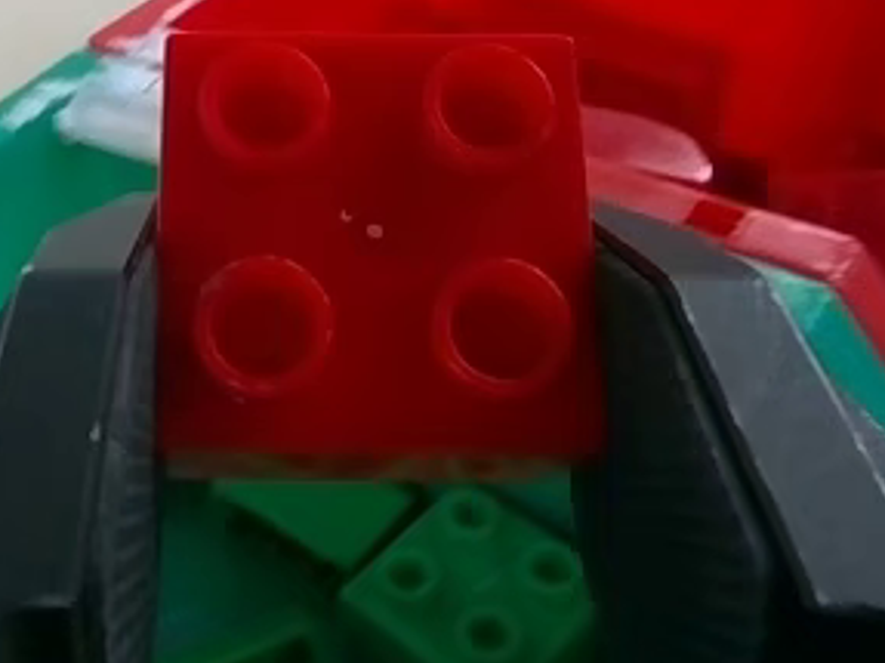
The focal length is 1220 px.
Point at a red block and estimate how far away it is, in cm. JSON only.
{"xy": [374, 205], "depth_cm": 9.0}
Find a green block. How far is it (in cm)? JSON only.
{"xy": [476, 618], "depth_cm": 18.2}
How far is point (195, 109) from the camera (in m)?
0.092
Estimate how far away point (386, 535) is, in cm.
20.4
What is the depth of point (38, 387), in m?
0.070
